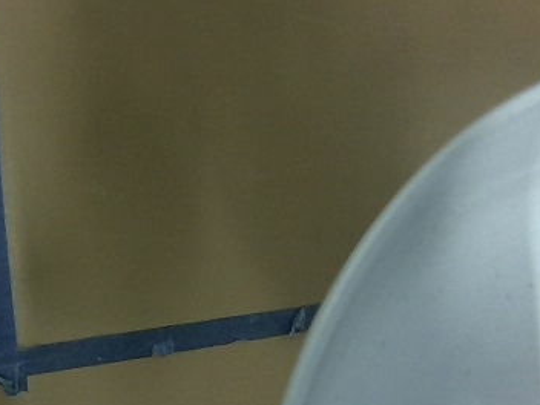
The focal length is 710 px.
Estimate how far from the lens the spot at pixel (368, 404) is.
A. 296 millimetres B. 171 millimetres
B
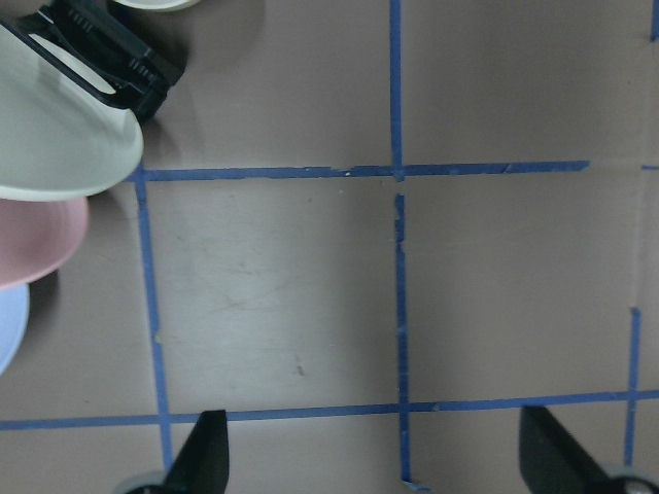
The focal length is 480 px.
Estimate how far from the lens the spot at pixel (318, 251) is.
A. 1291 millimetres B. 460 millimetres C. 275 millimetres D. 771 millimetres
B
